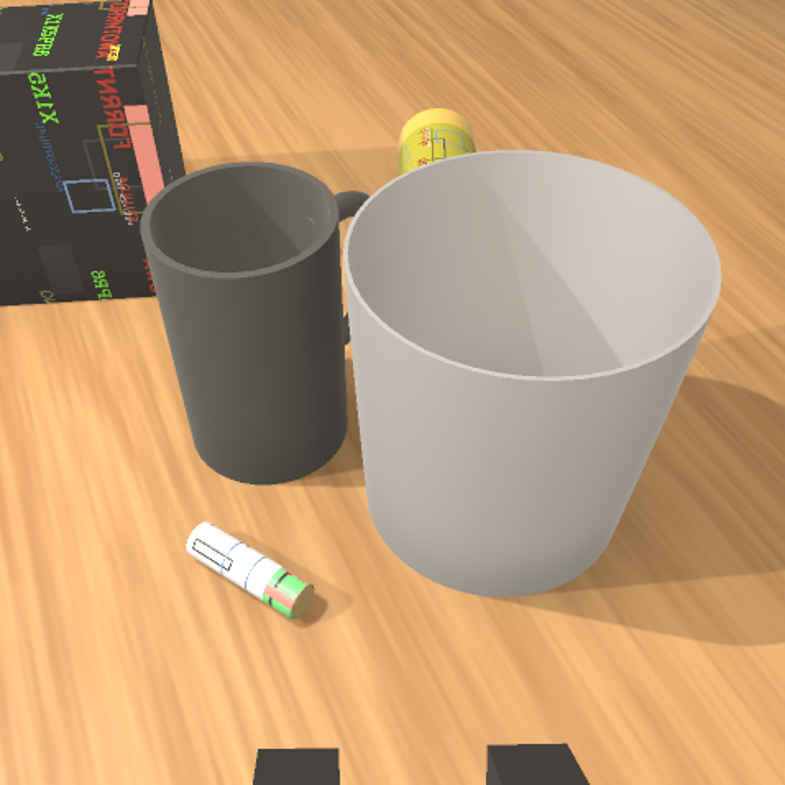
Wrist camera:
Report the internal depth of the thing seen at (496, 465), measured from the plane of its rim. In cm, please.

11.6 centimeters

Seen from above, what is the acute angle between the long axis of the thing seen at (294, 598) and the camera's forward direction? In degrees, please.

57 degrees

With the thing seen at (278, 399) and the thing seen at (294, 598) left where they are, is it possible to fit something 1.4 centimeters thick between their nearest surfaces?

yes

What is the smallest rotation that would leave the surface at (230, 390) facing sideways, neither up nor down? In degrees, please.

0 degrees

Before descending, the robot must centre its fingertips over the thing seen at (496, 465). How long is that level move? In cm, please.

18.5 centimeters

